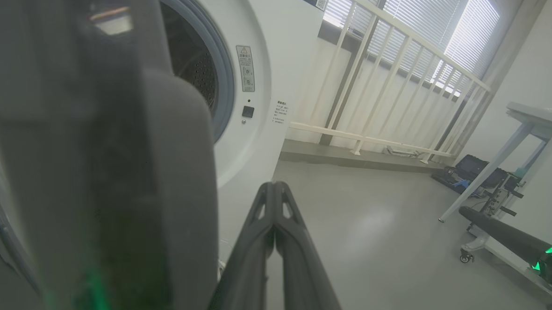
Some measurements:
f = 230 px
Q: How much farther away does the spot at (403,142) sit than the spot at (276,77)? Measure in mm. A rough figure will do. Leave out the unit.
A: 1660
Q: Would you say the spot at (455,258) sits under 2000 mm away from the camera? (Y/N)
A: Y
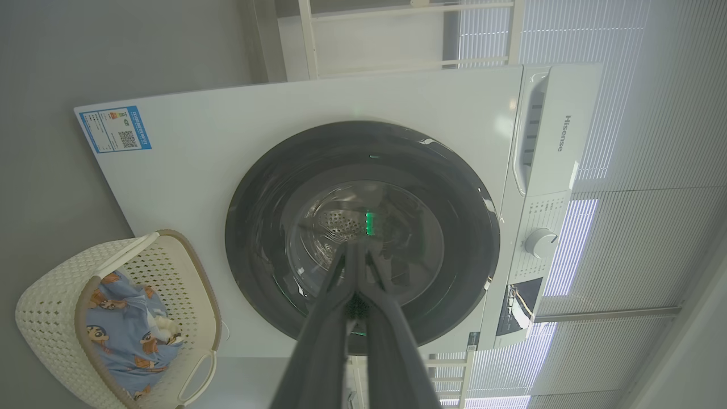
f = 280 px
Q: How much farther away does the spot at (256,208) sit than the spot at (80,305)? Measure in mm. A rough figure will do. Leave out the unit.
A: 143
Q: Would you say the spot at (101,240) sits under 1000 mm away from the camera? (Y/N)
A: Y
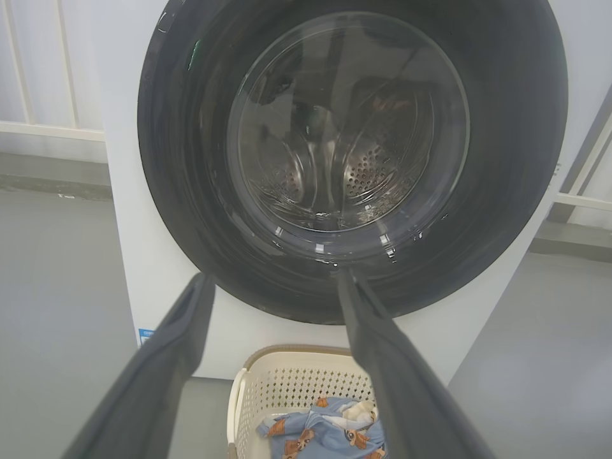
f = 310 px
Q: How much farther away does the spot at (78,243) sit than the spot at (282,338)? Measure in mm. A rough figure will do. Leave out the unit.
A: 424
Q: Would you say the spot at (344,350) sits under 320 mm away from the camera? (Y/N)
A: N
